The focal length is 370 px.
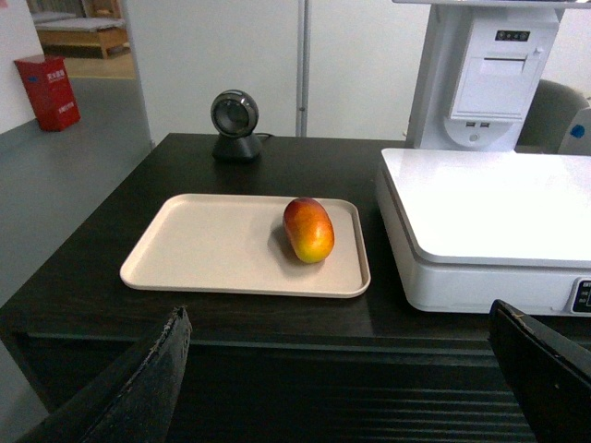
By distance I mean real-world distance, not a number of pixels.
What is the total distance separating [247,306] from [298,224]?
0.120 metres

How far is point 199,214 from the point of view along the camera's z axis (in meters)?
0.570

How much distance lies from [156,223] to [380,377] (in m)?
0.365

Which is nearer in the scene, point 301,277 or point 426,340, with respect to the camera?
point 426,340

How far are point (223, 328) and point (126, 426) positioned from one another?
340mm

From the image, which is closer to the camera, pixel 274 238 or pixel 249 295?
pixel 249 295

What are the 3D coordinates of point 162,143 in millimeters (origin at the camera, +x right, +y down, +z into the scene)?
(-312, -189, 815)

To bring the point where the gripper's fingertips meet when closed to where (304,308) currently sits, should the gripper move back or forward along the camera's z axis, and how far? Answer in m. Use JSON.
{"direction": "forward", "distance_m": 0.316}

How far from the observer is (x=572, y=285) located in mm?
373

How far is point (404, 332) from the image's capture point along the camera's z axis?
0.389 metres

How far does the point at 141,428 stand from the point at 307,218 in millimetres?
409

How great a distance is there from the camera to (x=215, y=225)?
1.794 feet

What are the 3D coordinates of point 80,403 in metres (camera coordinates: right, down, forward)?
(-0.041, 0.032, 0.068)

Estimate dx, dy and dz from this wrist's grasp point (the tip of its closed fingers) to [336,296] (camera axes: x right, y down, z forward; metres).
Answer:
(0.028, 0.053, 0.321)

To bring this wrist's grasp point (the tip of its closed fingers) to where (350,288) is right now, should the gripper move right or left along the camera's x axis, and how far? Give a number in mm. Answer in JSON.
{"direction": "right", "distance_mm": 45}

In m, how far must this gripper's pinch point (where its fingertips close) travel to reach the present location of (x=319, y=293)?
0.324

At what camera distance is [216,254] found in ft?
1.611

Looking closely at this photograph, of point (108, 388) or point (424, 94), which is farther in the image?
point (424, 94)

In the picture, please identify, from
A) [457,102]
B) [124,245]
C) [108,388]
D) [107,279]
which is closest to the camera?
[108,388]

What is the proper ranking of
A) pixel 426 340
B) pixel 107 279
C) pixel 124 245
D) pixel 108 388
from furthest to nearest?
1. pixel 124 245
2. pixel 107 279
3. pixel 426 340
4. pixel 108 388

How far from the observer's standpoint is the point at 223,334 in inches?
15.27

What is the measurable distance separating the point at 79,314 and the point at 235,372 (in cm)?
18.0

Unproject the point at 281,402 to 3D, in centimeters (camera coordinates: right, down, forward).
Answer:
(-2.7, 19.9, 42.6)

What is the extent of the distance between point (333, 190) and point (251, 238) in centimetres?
19.7

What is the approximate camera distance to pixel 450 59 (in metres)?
0.581

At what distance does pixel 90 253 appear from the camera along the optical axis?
1.603ft

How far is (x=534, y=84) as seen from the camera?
57.1cm
